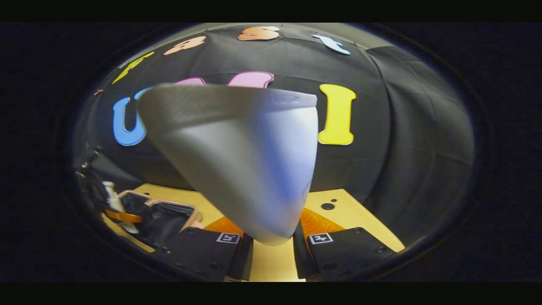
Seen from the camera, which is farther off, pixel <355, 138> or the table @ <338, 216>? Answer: Pixel <355, 138>
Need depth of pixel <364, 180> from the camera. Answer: Roughly 23.5 in
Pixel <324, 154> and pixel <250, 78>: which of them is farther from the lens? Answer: Pixel <324, 154>
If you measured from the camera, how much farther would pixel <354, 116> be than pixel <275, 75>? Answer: Roughly 3.7 in
